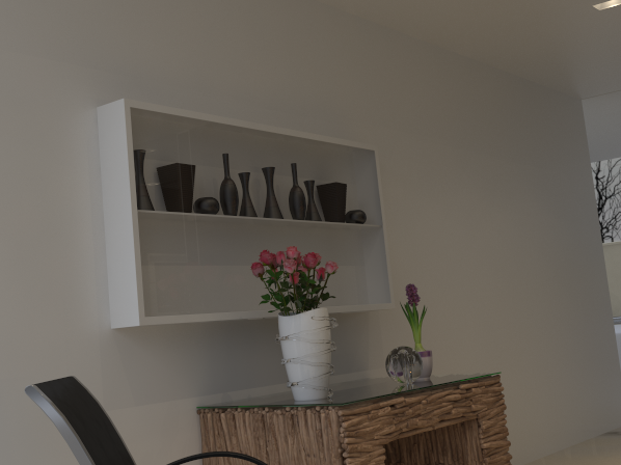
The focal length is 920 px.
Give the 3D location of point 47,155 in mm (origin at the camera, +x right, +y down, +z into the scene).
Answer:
(-1033, -303, 3543)

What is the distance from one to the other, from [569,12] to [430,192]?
4.76 feet

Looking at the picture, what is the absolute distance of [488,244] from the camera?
6.59 metres

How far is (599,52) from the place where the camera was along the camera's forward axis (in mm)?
7018

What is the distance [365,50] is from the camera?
5.61 metres

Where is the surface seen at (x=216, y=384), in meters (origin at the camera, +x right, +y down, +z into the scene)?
(-0.42, 0.68, 4.15)

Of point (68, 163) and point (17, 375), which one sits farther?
point (68, 163)

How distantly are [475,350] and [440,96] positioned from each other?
5.65ft

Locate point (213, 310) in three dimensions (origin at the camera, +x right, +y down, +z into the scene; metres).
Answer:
(-0.42, 0.34, 3.95)

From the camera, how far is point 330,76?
17.3ft

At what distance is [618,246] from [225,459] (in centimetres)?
1092

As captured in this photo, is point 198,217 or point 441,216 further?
point 441,216

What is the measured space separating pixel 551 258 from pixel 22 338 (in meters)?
5.08

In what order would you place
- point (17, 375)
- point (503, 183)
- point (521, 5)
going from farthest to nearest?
1. point (503, 183)
2. point (521, 5)
3. point (17, 375)

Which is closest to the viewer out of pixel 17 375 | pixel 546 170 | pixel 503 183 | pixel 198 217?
pixel 17 375

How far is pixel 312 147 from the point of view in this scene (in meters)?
4.71

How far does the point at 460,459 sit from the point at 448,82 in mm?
2887

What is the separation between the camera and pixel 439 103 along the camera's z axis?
6305mm

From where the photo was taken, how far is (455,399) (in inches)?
168

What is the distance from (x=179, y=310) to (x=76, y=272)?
46 cm

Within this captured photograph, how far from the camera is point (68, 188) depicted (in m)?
3.60

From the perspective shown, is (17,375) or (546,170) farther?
(546,170)

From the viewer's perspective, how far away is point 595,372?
7.84 metres
